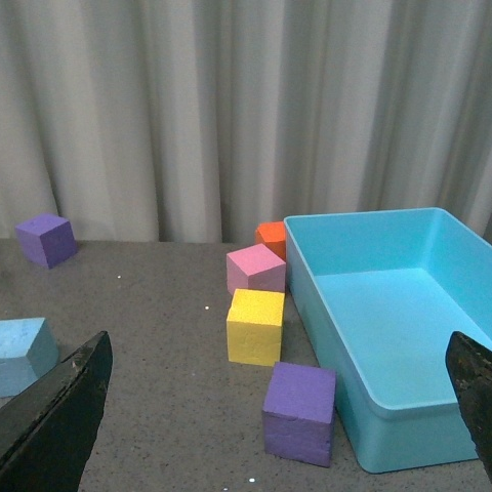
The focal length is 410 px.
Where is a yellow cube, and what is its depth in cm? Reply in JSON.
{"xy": [255, 310], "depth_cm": 44.9}
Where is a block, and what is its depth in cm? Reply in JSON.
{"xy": [299, 402], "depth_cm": 34.8}
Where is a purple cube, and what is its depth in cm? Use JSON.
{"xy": [46, 240], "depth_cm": 62.8}
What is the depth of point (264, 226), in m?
0.64
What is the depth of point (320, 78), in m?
0.65
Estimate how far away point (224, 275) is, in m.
0.63
